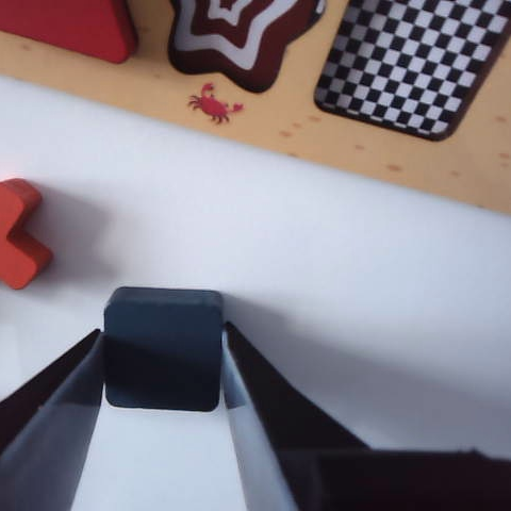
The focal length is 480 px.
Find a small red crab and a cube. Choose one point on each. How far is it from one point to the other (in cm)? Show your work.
Small red crab: at (216, 103), depth ~ 11.6 cm
Cube: at (163, 346), depth ~ 11.7 cm
Gap in the image plane ~ 6.0 cm
Depth gap = 11.7 - 11.6 = 0.1 cm
Straight-line distance = sqrt(gap in the image plane**2 + depth gap**2) = sqrt(6.0**2 + 0.1**2) = 6.0 cm
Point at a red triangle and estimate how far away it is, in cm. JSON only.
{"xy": [58, 20], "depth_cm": 10.3}
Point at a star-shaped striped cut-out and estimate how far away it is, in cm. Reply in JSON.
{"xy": [243, 36], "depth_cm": 11.0}
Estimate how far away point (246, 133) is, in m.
0.119
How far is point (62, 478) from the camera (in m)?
0.084
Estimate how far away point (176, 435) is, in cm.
15.2
